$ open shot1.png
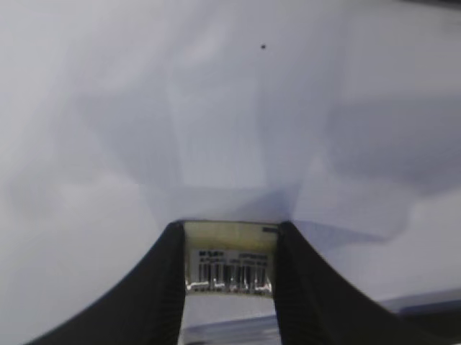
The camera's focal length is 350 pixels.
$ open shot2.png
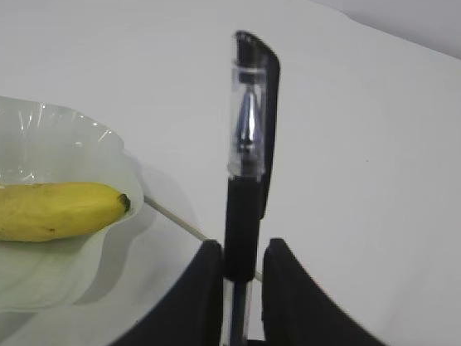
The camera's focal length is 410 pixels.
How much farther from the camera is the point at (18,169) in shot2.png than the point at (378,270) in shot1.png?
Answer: 8.7 inches
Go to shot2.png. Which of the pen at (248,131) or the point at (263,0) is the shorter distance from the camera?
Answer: the pen at (248,131)
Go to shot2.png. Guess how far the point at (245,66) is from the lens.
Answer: 3.7 inches
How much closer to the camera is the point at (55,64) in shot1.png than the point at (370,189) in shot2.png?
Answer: 11.4 inches
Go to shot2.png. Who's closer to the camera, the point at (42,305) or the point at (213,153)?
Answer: the point at (42,305)
